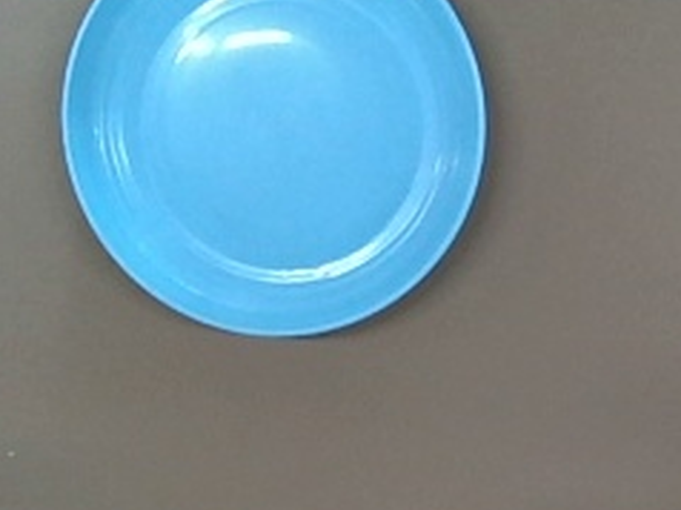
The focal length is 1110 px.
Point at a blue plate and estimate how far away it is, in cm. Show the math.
Pixel: (270, 87)
Opposite edges: (64, 120), (484, 120)
Span in the image = 484 - 64 = 420 px
Actual span: about 20.0 cm
Depth = focal length * actual span / span in the image = 1110 * 20.0 / 420 = 52.9 cm
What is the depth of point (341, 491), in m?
0.575
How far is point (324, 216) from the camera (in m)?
0.544
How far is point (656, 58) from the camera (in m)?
0.532
